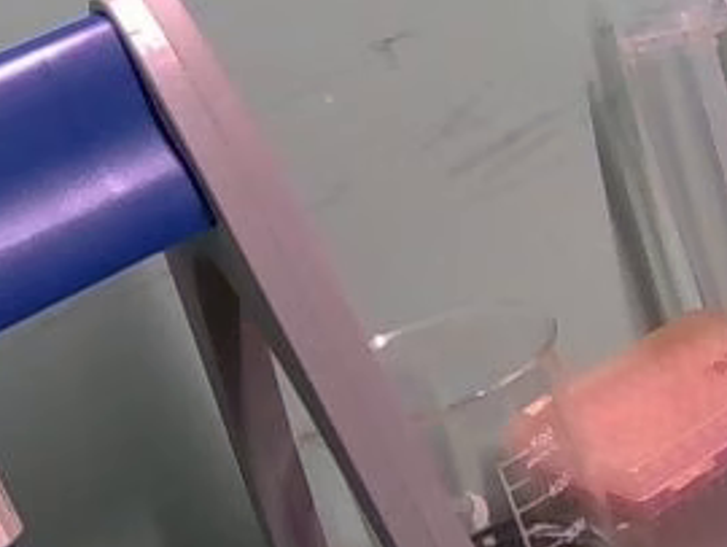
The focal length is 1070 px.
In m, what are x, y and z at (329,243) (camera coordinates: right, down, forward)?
(-0.017, -0.014, 0.517)

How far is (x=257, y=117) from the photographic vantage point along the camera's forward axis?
49.4 centimetres

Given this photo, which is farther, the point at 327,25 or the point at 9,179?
the point at 327,25

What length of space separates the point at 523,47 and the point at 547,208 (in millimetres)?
86

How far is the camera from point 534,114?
0.572m

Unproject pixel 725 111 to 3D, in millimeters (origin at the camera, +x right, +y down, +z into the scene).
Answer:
(195, -88, 604)

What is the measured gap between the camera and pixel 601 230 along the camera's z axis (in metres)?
0.599

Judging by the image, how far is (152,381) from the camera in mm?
469

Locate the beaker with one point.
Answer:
(512, 513)

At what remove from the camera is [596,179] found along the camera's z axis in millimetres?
594

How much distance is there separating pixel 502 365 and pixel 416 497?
17.0cm

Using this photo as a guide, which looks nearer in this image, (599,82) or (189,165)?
(189,165)

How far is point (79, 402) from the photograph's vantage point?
45.4 cm

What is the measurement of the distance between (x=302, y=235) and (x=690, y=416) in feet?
0.839

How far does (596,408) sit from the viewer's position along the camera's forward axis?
526 millimetres

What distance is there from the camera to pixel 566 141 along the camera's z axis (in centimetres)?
58.3

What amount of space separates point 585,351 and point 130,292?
0.263 metres

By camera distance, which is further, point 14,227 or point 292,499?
point 292,499
